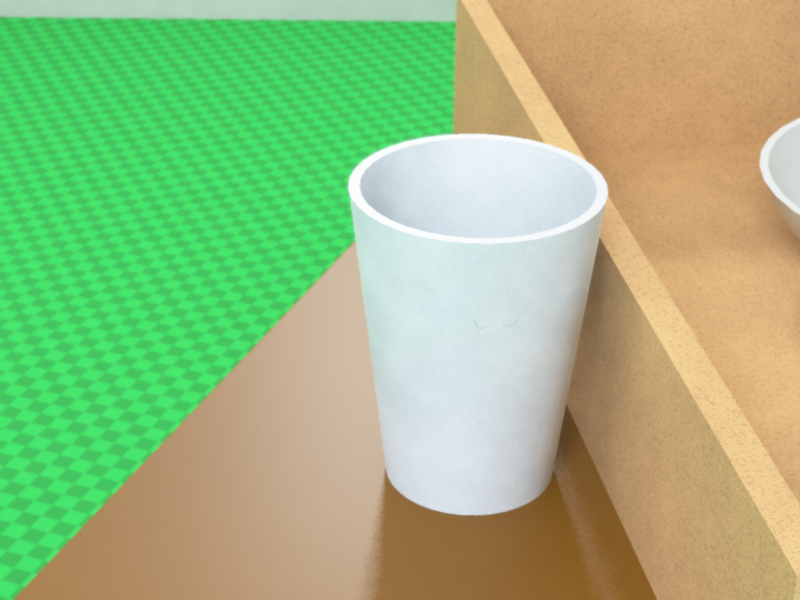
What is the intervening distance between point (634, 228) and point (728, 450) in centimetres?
28.0

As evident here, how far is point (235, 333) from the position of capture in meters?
2.10

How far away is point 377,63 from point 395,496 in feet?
7.72

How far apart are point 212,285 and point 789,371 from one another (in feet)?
5.34

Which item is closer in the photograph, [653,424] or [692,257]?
[653,424]

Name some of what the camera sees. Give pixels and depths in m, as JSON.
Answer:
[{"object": "cup", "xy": [474, 310], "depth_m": 0.504}]

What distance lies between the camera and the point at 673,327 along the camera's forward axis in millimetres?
498

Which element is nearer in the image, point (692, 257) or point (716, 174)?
point (692, 257)

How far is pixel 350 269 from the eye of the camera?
68.9 cm

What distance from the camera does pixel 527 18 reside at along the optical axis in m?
0.75

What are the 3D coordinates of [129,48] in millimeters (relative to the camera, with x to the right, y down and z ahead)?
(-438, -408, 2919)

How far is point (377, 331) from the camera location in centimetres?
52.9

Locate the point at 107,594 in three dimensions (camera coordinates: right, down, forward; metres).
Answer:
(-0.083, 0.084, 0.512)

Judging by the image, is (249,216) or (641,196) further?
(249,216)

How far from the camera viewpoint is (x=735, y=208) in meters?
0.73

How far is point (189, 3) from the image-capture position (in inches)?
119.44

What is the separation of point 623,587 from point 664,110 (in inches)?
12.24

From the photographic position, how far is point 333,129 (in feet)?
8.64
